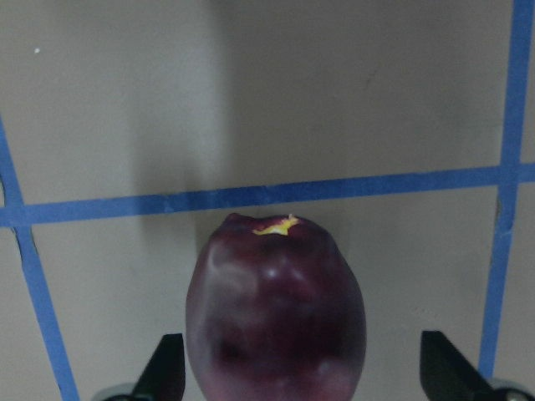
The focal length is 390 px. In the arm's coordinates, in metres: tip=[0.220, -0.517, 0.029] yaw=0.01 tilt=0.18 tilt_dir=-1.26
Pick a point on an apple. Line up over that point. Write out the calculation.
Apple: pixel (276, 322)
Where the gripper would land: (299, 340)
Gap right in the image ≈ -0.010 m
Gap up in the image ≈ 0.013 m
Image right, in the arm's axes = (cos(yaw), sin(yaw)) = (cos(0.01), sin(0.01)) = (1.000, 0.010)
Image up, in the arm's axes = (-sin(yaw), cos(yaw)) = (-0.010, 1.000)
Move = gap right × image right + gap up × image up = -0.010 × (1.000, 0.010) + 0.013 × (-0.010, 1.000) = (-0.010, 0.013) m
New position = tip + move = (0.220, -0.517) + (-0.010, 0.013) = (0.210, -0.504) m
Distance to move = √((-0.010)² + 0.013²) = 0.016 m
Lined up before the move (within 0.02 m)? 0.016 < 0.02, so yes
